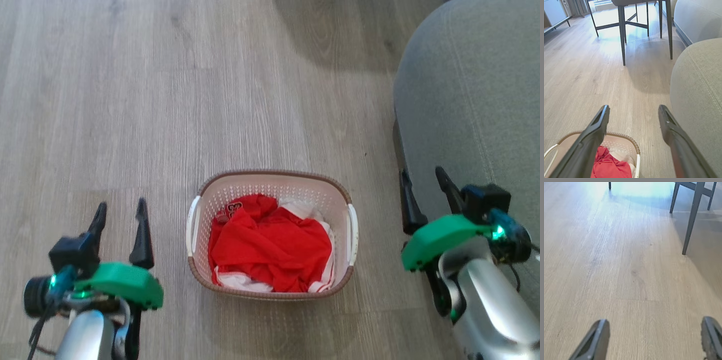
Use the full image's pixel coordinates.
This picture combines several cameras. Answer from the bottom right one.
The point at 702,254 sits 41.3 inches from the camera.
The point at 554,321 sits 28.3 inches from the camera.
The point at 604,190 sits 64.6 inches from the camera.
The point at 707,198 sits 64.5 inches from the camera.
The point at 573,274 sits 35.6 inches from the camera.
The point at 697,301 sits 31.2 inches from the camera.
